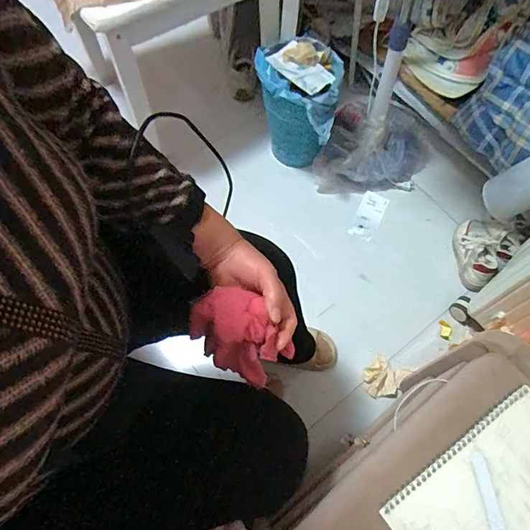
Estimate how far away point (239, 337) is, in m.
0.43
